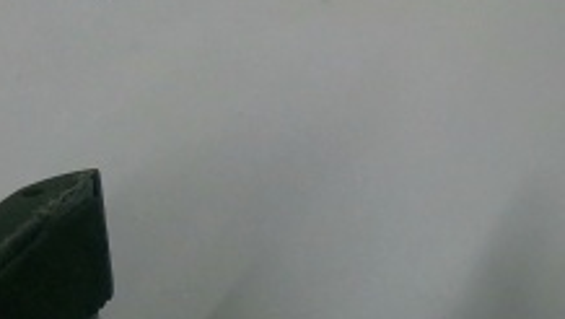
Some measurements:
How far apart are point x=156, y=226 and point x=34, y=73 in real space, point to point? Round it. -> 6 cm
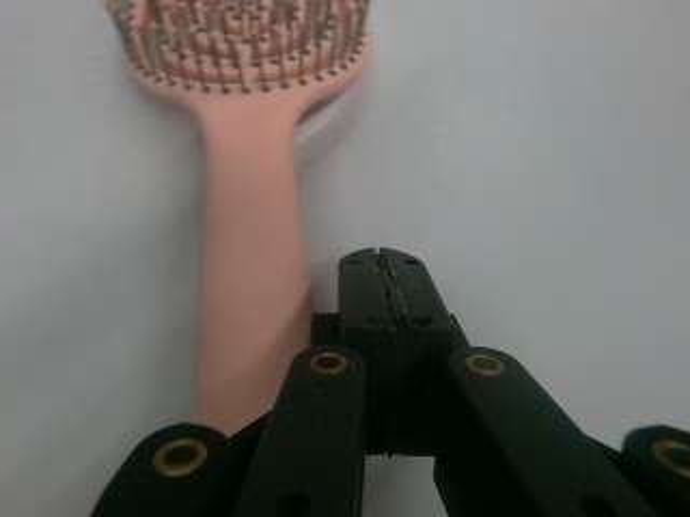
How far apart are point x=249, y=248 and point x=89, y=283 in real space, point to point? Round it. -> 5 cm
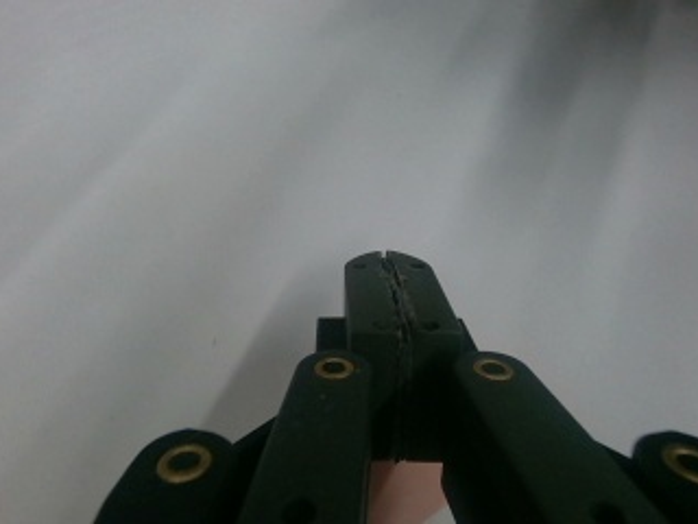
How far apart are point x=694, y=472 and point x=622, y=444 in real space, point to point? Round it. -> 8 cm
